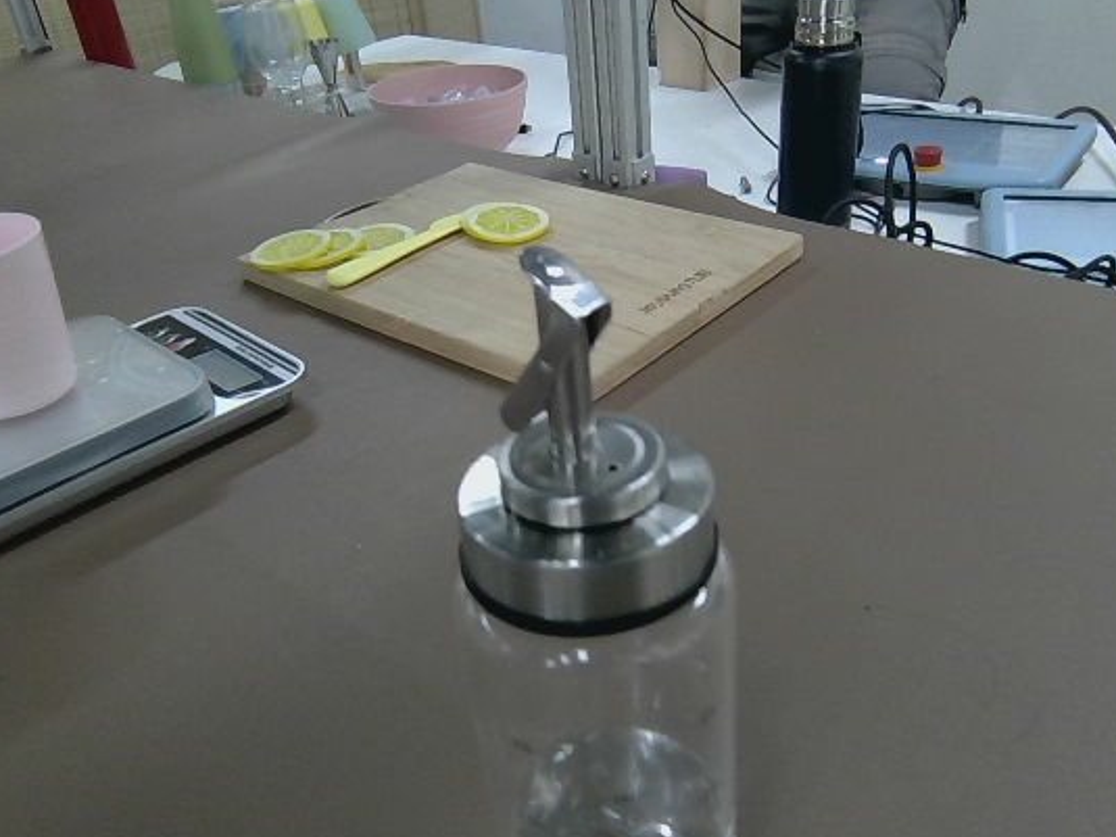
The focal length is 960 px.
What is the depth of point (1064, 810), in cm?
30.5
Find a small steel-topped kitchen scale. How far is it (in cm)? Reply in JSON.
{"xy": [174, 378], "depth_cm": 50.3}
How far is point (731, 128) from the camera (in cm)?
126.8
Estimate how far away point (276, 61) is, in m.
1.308
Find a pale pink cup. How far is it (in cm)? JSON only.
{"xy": [11, 366], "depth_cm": 45.5}
